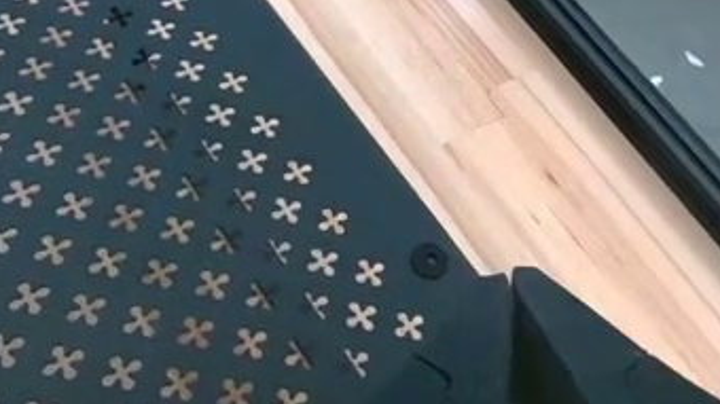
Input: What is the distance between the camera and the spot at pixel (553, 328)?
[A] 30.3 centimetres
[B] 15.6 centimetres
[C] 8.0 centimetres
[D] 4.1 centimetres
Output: C
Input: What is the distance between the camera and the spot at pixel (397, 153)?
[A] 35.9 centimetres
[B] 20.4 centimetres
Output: A
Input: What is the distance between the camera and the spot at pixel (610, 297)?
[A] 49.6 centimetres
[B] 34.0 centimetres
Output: B
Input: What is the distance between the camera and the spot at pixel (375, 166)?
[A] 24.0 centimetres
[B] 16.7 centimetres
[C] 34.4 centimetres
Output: C
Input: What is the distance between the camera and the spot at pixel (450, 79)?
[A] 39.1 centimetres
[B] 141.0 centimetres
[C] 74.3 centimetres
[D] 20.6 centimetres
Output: A
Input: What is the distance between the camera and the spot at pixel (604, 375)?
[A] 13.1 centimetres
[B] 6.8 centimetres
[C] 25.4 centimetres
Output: B
